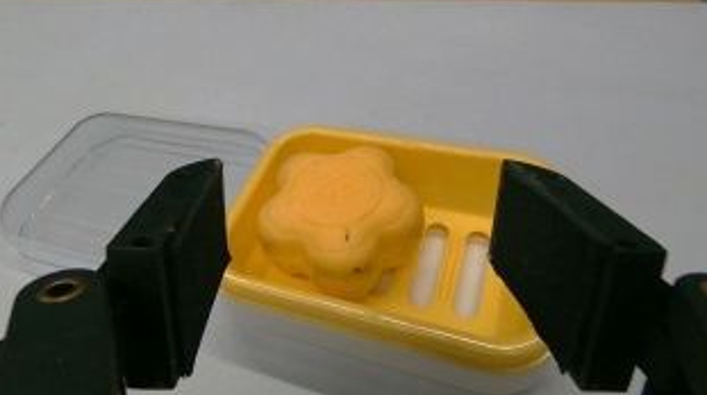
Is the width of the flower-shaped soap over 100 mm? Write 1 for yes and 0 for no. 0
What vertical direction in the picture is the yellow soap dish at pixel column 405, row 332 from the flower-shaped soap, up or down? Down.
